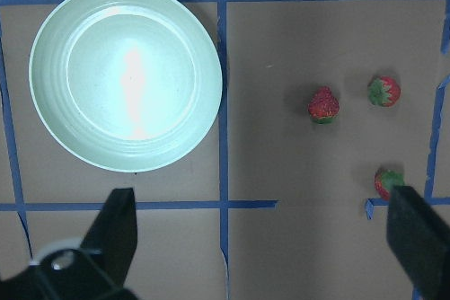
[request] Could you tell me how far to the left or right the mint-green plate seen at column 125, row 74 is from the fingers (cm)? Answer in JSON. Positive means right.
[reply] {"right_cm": -13.1}
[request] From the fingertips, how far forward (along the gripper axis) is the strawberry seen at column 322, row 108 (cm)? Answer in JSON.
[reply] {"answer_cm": 27.8}
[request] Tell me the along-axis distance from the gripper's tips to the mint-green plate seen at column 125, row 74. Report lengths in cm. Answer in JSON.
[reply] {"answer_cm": 29.2}
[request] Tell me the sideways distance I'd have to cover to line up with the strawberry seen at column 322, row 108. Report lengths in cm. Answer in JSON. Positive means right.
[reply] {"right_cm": 7.8}
